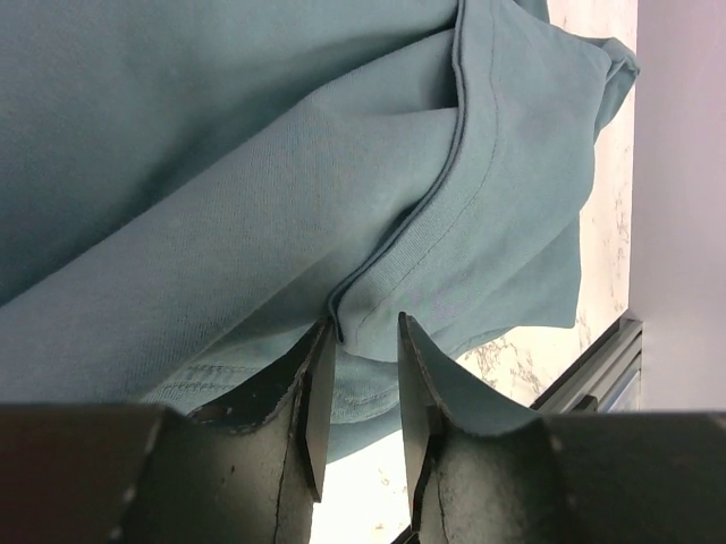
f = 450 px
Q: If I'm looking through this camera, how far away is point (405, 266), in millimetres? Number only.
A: 144
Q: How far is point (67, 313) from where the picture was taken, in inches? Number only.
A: 3.5
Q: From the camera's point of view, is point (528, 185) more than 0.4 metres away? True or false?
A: False.
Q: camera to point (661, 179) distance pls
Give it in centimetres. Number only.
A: 55.5
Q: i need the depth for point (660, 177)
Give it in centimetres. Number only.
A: 55.5
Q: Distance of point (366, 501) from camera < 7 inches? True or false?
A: False.
